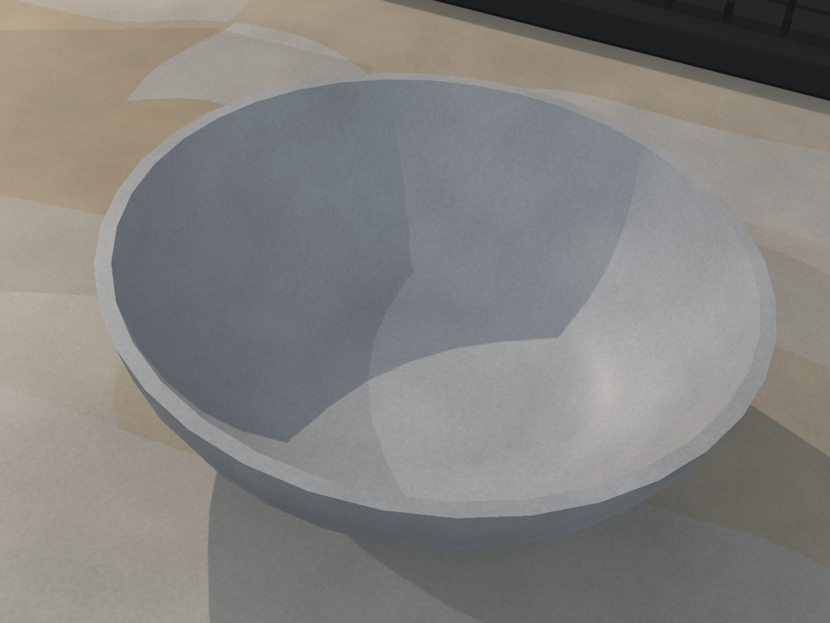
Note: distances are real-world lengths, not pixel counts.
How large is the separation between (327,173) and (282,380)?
54 mm

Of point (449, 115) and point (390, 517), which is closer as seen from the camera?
point (390, 517)

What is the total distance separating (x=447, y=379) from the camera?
0.228 m

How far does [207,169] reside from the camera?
0.229 metres

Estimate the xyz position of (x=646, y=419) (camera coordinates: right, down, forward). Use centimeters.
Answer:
(4.6, 2.1, 21.0)

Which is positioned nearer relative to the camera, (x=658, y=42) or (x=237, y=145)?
(x=237, y=145)

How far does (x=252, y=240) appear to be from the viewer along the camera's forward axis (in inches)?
9.36

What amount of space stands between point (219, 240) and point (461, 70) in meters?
0.132

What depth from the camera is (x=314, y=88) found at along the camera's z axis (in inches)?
9.48

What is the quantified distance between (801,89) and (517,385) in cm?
17.3

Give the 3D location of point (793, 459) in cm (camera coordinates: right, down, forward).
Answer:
(8.0, 3.1, 22.5)

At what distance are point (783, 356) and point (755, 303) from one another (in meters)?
0.054

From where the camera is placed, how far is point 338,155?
249 millimetres

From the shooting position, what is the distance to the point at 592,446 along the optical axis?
0.695 ft

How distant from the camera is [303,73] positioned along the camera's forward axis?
1.062 ft

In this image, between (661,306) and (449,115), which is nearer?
(661,306)

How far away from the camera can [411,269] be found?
25.2 centimetres
